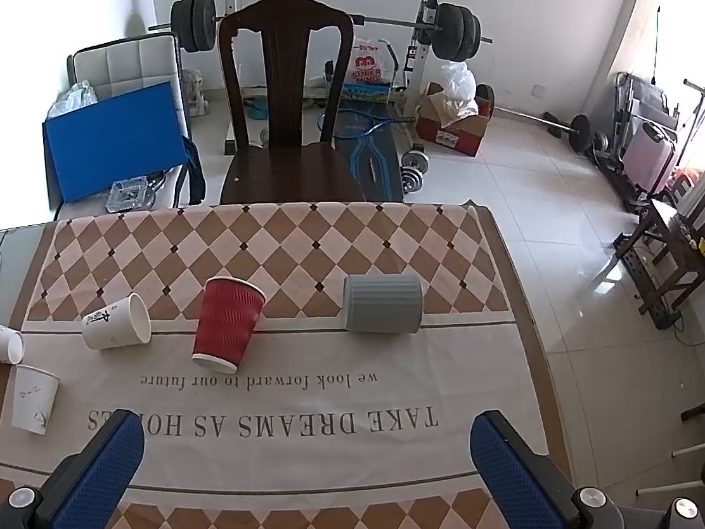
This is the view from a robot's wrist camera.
> To correct an aim that landed on the red ribbed paper cup at (227,328) when the grey ribbed cup at (382,304) was the target, which way in the image should it move, right or left?
Right
> Suppose each object is pasted where the other one was. Is the grey ribbed cup at (382,304) now to the left or right of the red ribbed paper cup at (227,328)?
Left
